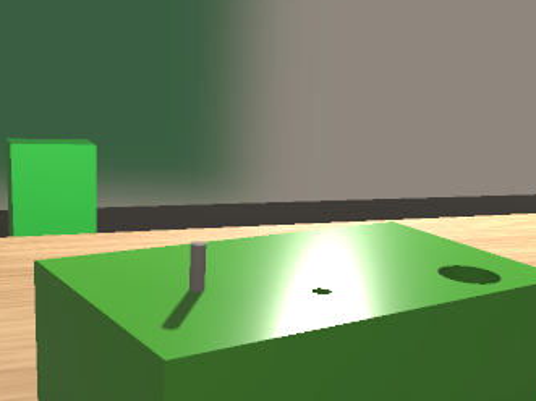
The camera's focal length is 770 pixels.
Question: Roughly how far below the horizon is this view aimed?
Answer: 11°

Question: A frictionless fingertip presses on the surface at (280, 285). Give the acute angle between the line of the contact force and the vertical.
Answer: 0°

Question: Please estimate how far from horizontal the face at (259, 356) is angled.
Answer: 90°

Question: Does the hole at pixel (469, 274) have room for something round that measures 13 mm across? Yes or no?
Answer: Yes

